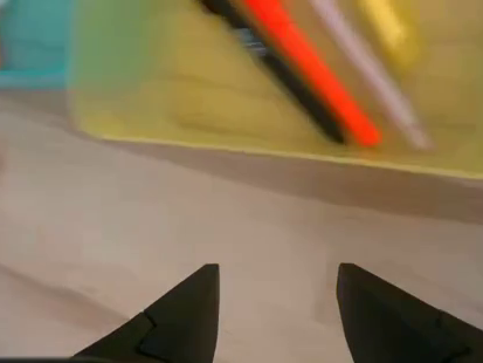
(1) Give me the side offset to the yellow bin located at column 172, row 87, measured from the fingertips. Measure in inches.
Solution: About 2 in left, I think.
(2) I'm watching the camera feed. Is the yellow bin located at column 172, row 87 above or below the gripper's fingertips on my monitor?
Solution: In the image, the yellow bin located at column 172, row 87 is above the gripper's fingertips.
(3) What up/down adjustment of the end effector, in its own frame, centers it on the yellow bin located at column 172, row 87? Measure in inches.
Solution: Go 2 in up.
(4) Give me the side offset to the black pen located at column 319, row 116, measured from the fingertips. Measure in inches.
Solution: About 1 in right, I think.
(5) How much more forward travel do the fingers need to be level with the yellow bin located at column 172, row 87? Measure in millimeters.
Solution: 146 mm along the approach axis.
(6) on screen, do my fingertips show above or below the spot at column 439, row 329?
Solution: The fingertips appear above the spot at column 439, row 329 in the photo.
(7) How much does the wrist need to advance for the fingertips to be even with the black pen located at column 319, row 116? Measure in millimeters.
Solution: About 108 mm along the axis.
